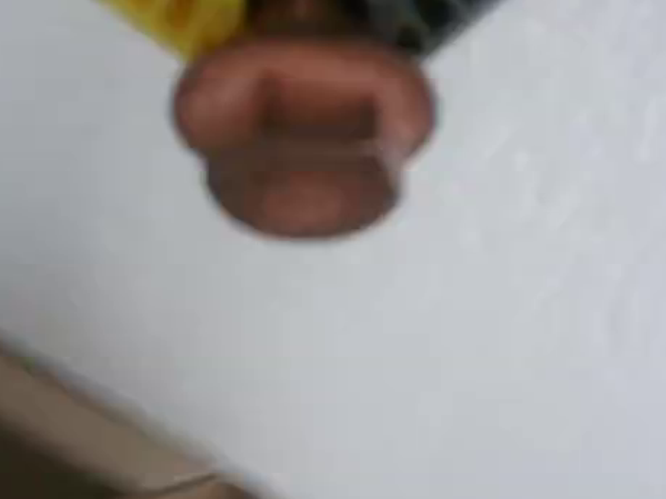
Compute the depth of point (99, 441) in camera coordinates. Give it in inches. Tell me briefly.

Around 9.6 in.

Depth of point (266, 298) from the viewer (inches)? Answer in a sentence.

It's 9.8 in away.

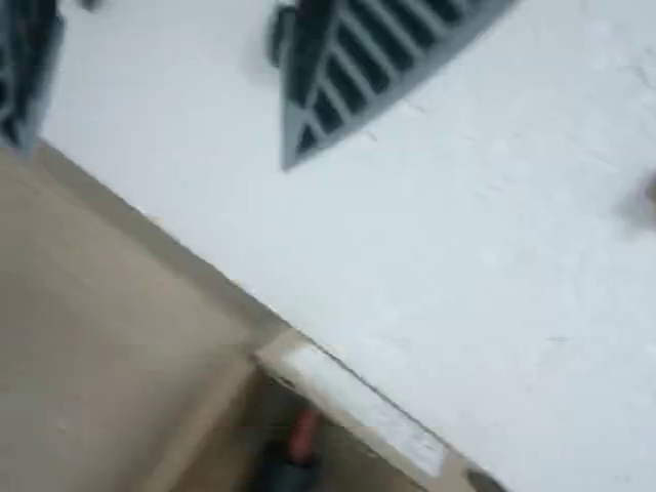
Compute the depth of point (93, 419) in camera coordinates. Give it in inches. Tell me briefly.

Around 9.6 in.

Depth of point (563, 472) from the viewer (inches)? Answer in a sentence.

It's 10.6 in away.

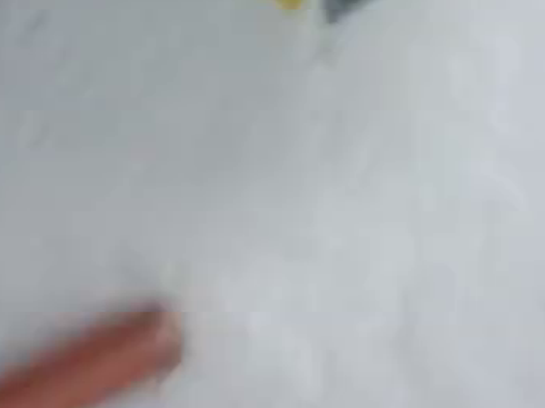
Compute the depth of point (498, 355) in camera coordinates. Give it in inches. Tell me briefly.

Around 6.9 in.

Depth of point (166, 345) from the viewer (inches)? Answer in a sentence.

It's 7.1 in away.

